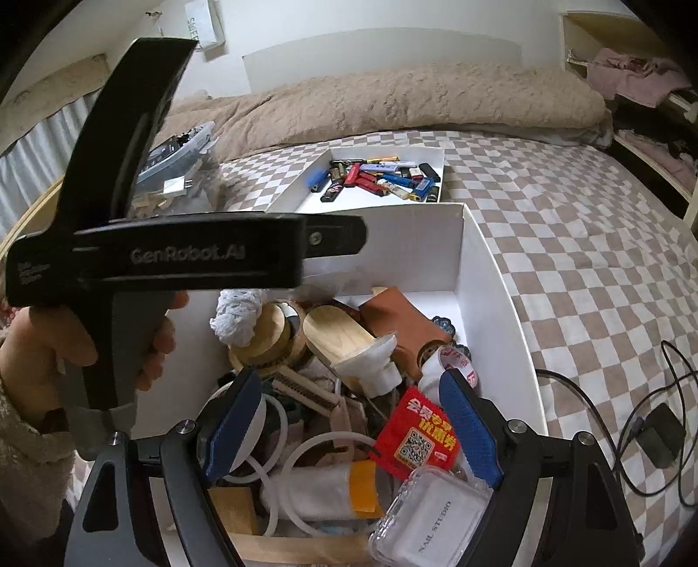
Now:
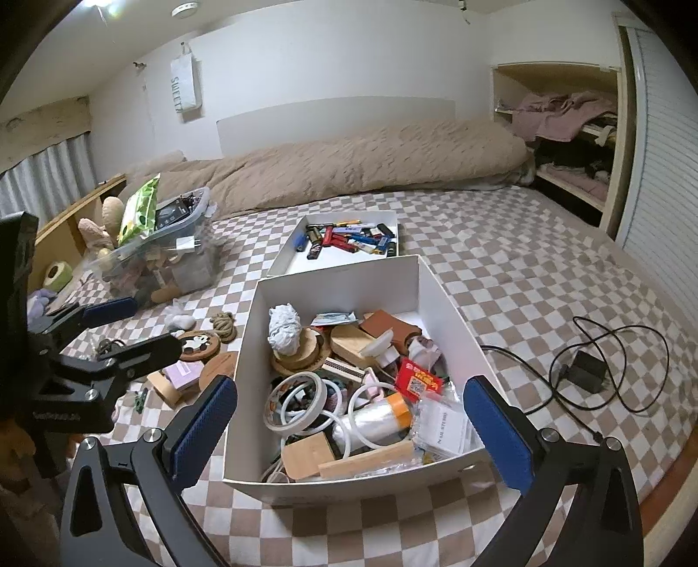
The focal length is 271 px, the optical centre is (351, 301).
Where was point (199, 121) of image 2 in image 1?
[223, 59]
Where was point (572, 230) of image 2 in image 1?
[656, 214]
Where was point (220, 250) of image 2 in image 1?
[229, 190]
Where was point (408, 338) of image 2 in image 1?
[426, 349]
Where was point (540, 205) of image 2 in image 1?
[620, 174]
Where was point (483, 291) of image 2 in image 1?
[554, 275]
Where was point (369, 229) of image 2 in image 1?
[408, 169]
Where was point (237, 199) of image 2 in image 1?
[259, 135]
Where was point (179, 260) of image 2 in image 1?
[169, 205]
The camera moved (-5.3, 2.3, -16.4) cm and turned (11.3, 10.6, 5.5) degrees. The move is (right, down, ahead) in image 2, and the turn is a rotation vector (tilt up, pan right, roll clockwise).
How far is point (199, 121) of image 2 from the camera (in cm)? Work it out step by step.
Match in image 1: (223, 59)
Lens distortion: too large to triangulate
Depth by eye ≈ 93.3 cm
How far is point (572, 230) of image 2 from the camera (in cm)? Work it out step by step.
Match in image 1: (656, 214)
Lens distortion: too large to triangulate
Depth by eye ≈ 63.9 cm
